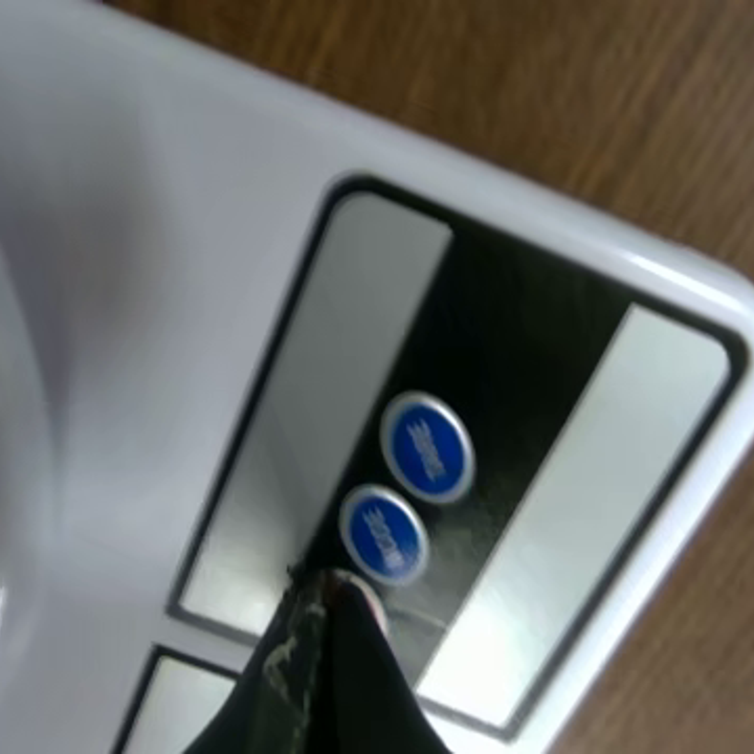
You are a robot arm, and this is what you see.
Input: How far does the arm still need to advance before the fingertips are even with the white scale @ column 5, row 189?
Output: 1.4 cm.
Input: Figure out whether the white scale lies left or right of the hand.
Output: Left.
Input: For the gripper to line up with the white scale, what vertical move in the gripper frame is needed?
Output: Up: 5.6 cm.
